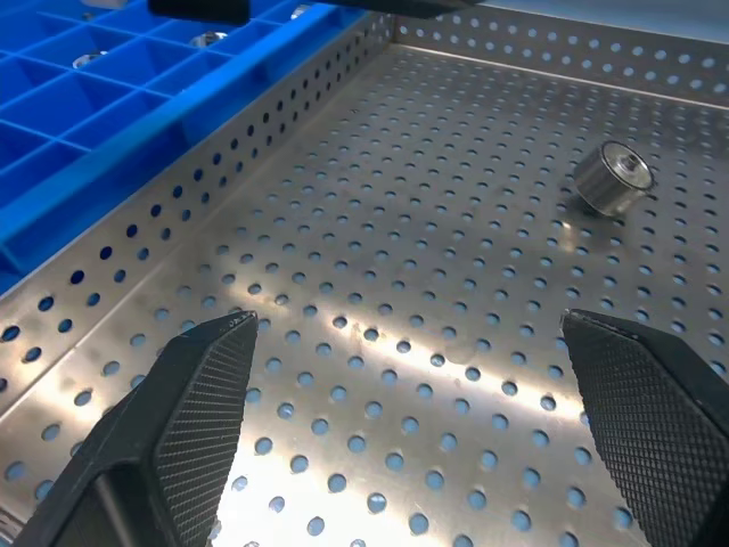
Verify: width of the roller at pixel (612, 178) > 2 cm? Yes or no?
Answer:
yes
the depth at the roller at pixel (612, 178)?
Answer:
0.257 m
